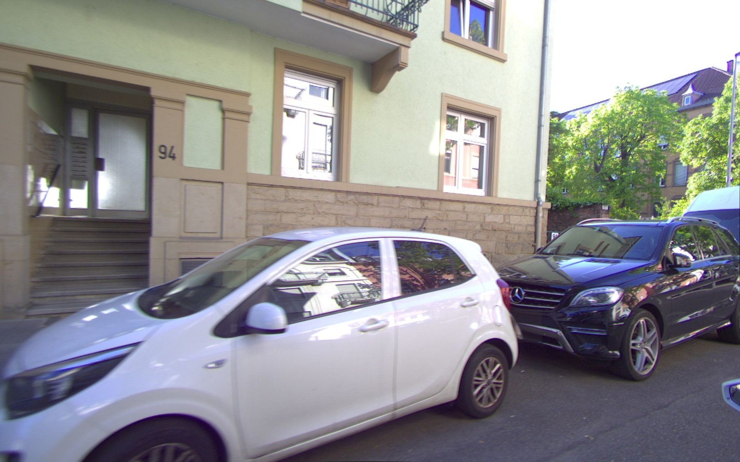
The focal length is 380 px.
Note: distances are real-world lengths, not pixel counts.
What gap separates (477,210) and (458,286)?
6180 mm

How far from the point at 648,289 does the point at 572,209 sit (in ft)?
27.4

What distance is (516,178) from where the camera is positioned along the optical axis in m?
9.58

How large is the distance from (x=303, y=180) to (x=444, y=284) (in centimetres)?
427

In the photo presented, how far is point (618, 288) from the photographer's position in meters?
3.79

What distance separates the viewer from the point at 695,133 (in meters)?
21.5

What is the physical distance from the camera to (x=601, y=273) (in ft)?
13.2

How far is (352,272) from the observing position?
2.82 metres

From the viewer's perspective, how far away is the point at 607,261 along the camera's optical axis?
4.35 m

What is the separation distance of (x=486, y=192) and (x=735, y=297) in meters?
4.79

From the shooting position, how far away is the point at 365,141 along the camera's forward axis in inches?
288

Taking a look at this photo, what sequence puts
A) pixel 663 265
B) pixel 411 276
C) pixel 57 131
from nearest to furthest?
pixel 411 276 < pixel 663 265 < pixel 57 131

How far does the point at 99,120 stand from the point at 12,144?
3.43m

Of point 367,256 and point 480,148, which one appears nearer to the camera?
point 367,256

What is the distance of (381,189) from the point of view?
7.43 meters

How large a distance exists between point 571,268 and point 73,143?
8.94 meters

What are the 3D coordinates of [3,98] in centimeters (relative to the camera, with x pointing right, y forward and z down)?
(-447, 460, -158)

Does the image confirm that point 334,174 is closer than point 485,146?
Yes

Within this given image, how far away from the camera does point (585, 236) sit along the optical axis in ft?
20.4

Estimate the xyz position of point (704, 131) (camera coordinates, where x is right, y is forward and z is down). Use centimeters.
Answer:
(1800, 2062, -532)

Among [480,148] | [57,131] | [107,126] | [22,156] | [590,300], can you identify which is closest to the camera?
[590,300]

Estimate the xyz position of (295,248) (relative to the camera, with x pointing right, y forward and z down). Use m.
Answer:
(-0.47, 2.33, 0.08)
